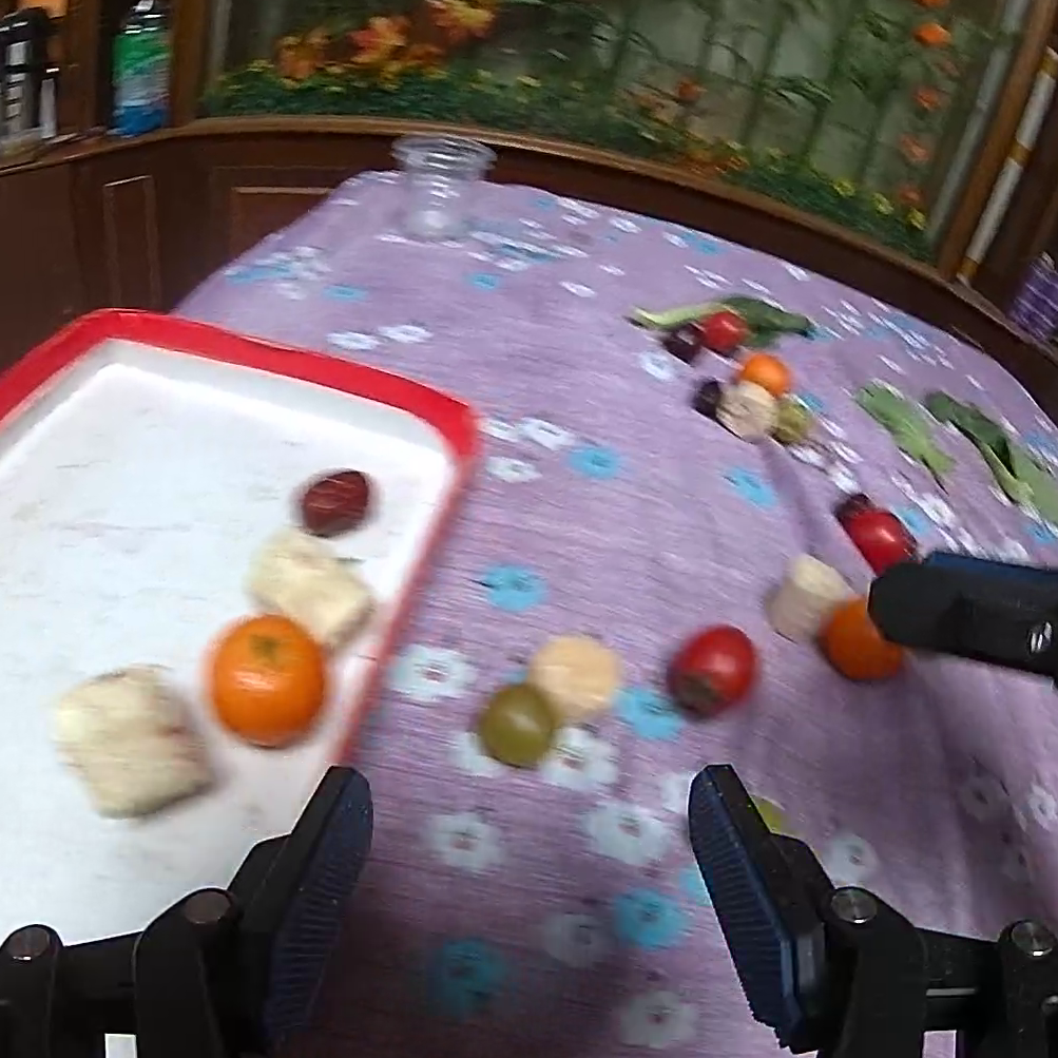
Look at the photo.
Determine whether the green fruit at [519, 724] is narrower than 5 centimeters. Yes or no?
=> yes
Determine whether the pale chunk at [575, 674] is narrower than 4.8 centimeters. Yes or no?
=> yes
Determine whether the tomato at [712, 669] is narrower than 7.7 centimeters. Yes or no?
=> yes
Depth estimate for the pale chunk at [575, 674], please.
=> The estimated depth of the pale chunk at [575, 674] from the camera is 0.197 meters.
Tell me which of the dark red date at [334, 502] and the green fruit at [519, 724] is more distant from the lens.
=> As for the dark red date at [334, 502] and the green fruit at [519, 724], the farther away is the dark red date.
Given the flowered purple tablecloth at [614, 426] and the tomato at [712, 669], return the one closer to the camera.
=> In the comparison between the flowered purple tablecloth at [614, 426] and the tomato at [712, 669], the closer to the camera is the tomato.
